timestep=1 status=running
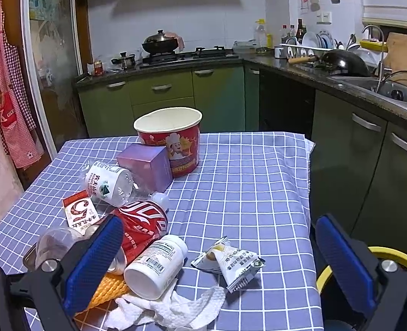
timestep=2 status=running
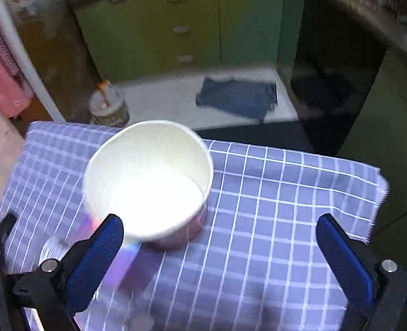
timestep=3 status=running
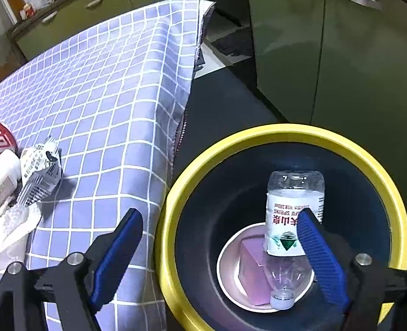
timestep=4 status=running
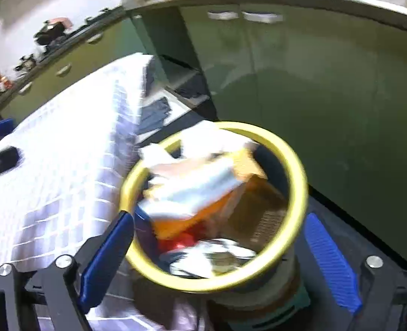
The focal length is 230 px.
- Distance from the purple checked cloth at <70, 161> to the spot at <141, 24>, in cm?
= 137.5
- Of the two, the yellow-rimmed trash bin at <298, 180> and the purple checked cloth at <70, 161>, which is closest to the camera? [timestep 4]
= yellow-rimmed trash bin
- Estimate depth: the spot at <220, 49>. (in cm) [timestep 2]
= 136.7
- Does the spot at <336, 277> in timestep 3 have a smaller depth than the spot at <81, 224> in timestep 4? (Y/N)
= Y
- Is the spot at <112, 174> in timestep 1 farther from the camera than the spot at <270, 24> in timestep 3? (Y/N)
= N
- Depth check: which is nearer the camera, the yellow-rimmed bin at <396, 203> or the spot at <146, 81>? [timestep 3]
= yellow-rimmed bin at <396, 203>
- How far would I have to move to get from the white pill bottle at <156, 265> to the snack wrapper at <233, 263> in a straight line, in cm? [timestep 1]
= 8.3
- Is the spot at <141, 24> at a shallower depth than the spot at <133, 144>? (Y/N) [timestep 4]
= N
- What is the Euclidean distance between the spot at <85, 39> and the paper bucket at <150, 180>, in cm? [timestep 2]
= 141.8
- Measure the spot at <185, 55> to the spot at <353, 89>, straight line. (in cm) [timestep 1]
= 135.4
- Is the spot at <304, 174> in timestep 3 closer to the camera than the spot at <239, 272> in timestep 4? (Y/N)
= N
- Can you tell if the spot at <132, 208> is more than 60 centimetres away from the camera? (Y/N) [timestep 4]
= N
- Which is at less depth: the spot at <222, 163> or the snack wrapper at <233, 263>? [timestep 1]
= snack wrapper at <233, 263>
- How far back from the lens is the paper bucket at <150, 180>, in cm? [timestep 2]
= 27.9
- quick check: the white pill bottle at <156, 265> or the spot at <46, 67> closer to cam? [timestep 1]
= white pill bottle at <156, 265>
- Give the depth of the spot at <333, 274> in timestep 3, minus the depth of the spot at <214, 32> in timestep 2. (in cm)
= -119.0
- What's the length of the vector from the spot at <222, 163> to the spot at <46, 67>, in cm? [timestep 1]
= 125.2
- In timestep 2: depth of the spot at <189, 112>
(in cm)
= 141.6
